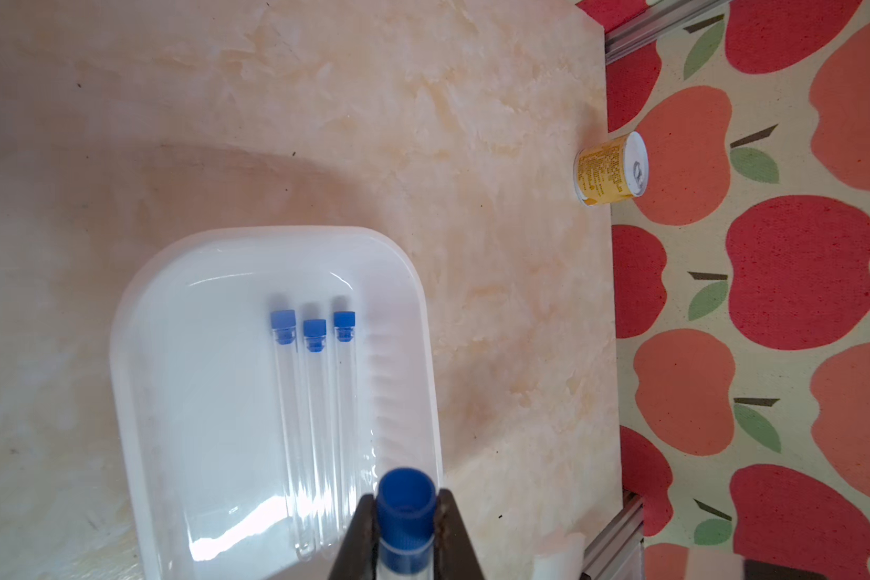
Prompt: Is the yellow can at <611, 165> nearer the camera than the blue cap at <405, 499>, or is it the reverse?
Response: blue cap

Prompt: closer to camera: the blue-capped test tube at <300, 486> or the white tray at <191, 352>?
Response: white tray

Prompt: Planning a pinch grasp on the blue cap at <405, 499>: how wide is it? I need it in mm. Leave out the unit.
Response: 13

